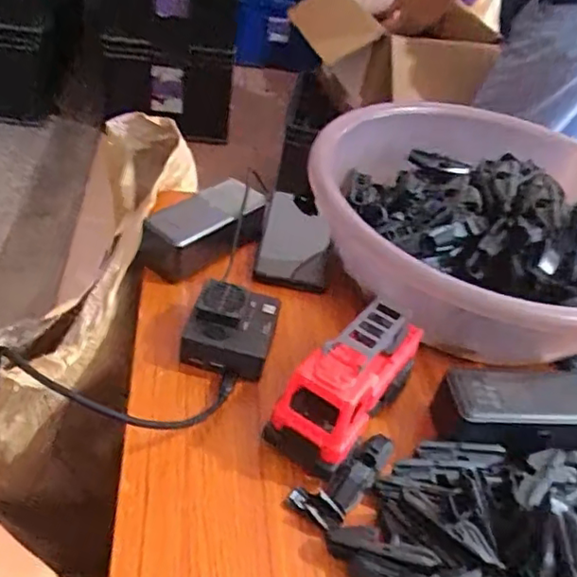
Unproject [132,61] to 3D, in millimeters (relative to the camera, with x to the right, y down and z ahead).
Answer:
(-570, -830, 2243)

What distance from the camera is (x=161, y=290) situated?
22.94 inches

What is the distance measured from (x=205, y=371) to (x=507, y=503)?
9.87 inches

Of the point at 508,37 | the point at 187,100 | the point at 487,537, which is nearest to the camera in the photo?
the point at 487,537

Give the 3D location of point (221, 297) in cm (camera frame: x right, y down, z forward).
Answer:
(-5.8, 0.8, 53.0)

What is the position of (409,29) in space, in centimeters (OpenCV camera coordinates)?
(33.8, -72.6, 171.8)

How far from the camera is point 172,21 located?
2277 mm

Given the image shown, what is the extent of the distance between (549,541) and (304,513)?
16.1cm

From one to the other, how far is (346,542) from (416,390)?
0.577ft

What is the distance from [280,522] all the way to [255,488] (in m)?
0.031

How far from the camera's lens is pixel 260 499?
1.429 feet

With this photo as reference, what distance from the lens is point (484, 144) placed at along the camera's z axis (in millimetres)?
732

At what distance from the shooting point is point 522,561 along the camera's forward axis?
39.7 centimetres

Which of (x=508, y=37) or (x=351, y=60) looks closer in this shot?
(x=508, y=37)

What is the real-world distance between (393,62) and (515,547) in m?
1.473

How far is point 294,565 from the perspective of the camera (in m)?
0.402

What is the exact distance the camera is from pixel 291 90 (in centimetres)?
269.7

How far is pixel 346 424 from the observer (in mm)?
422

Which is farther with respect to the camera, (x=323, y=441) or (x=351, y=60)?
(x=351, y=60)

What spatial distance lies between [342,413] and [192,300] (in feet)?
0.710

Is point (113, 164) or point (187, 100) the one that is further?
point (187, 100)

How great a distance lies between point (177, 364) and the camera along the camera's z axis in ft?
1.687

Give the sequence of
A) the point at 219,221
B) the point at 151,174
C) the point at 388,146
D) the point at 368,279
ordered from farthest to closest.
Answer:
the point at 151,174 > the point at 388,146 > the point at 219,221 > the point at 368,279
